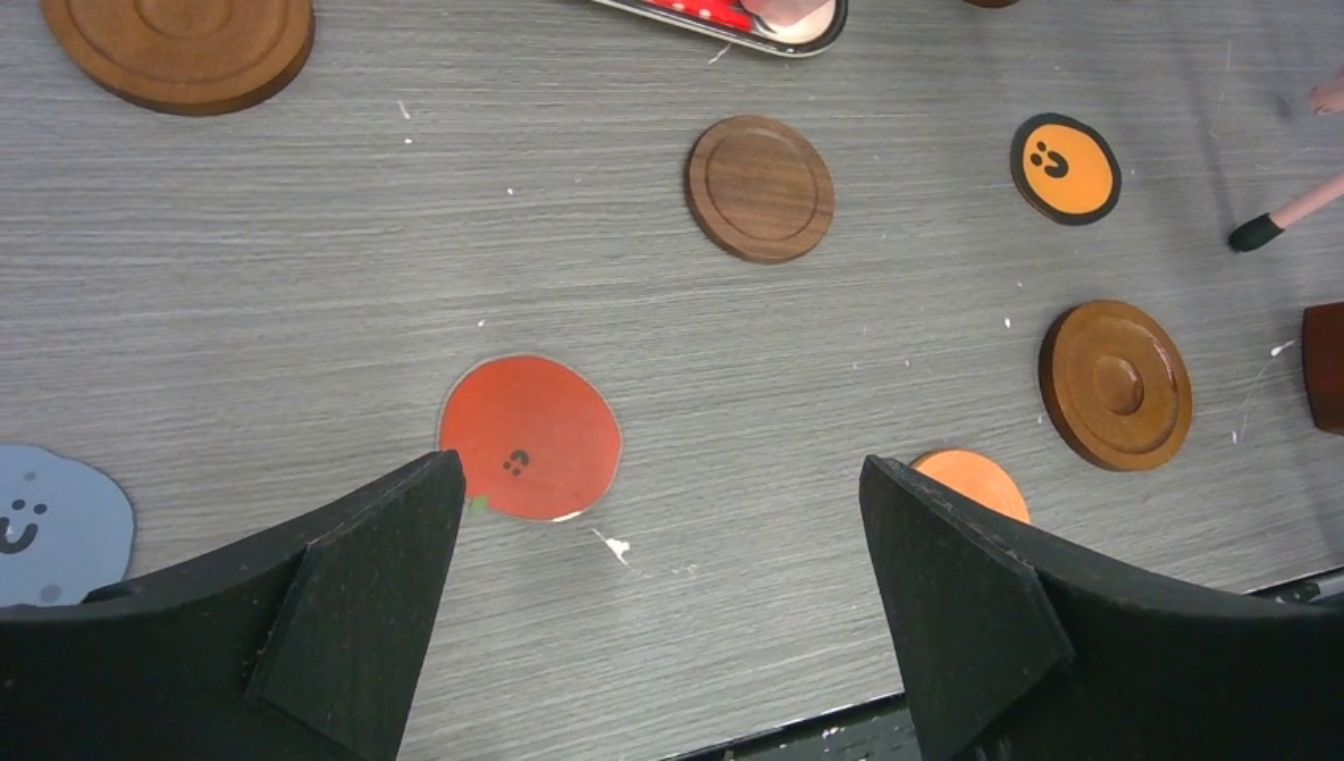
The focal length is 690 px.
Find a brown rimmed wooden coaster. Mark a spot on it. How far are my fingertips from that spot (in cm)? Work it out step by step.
Where the fingertips would meet: pixel (656, 466), depth ≈ 14.9 cm
Brown rimmed wooden coaster: pixel (1118, 392), depth ≈ 42.7 cm
Forward = object depth − fingertip depth = 42.7 − 14.9 = 27.8 cm
Right of the fingertips ≈ 28.4 cm
Down from the fingertips ≈ -1.2 cm
Distance = √(forward² + right² + down²) = √(27.8² + 28.4² + (-1.2)²) = 39.8 cm
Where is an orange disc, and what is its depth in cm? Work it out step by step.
Location: (530, 428)
Opposite edges: (444, 414), (619, 461)
Span in pixels = √((619 − 444)² + (461 − 414)²) = 181 px
Real span ≈ 8.6 cm
Depth = focal length × real span / span in pixels = 690 × 8.6 / 181 = 32.8 cm
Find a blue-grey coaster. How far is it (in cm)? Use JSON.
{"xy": [67, 519], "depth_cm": 27.3}
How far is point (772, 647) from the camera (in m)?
0.34
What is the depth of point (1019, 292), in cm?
43.0
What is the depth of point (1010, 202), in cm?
44.3
